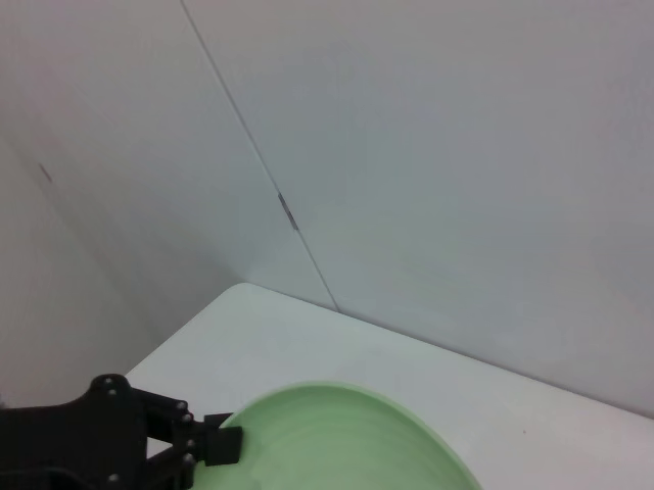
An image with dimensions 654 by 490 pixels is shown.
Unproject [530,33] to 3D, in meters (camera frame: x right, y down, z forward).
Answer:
(0.106, -0.115, 0.336)

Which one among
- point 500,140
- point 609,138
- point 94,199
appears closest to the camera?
point 609,138

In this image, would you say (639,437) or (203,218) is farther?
(203,218)

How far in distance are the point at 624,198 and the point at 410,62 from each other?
15.7 centimetres

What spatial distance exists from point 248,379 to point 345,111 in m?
0.343

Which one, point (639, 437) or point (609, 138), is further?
point (639, 437)

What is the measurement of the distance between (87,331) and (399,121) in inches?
49.36

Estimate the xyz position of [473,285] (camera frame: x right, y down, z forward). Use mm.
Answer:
(115, 32, 512)

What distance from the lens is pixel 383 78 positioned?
1.421 feet

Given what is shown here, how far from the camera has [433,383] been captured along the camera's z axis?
577 mm

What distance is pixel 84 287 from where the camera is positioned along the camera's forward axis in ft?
4.788

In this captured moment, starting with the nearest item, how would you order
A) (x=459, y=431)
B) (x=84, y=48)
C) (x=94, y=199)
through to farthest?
1. (x=459, y=431)
2. (x=84, y=48)
3. (x=94, y=199)

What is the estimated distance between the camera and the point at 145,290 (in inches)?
52.32

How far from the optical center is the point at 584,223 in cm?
39.1

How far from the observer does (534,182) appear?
398 mm

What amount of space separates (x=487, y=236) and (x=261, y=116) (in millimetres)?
242

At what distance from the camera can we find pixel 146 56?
65.5cm

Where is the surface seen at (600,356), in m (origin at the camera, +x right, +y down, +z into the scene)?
(0.196, 0.081, 0.461)

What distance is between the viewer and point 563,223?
403mm

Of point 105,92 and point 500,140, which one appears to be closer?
point 500,140

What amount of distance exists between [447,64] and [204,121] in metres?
0.342

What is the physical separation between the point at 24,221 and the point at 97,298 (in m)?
0.249

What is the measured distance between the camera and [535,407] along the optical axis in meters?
0.510
